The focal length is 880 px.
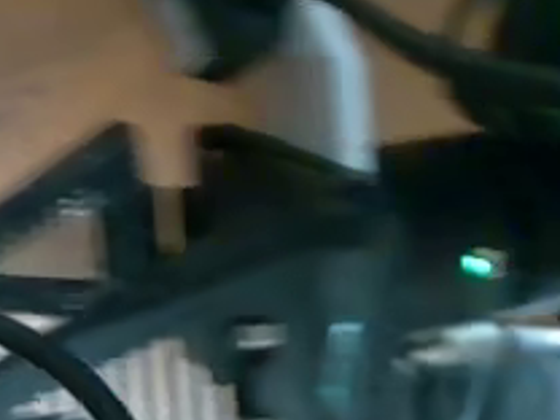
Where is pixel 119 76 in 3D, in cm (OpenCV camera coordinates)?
(-11.2, -9.1, 60.4)

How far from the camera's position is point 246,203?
20.8 cm

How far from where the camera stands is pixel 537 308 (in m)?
0.251

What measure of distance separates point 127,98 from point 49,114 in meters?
0.094

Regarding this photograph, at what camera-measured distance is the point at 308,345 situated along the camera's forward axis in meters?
0.171

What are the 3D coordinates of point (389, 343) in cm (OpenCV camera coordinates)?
(2.3, 2.9, 19.1)

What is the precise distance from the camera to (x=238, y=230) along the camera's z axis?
175 mm

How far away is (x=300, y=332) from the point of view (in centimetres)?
17.0

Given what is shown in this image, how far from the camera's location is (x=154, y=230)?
276 mm

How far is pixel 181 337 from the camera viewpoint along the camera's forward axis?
171 millimetres

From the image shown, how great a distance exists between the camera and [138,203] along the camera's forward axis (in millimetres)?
271

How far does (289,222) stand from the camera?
0.559 ft

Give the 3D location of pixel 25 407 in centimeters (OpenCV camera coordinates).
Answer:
(-5.0, 3.9, 16.4)
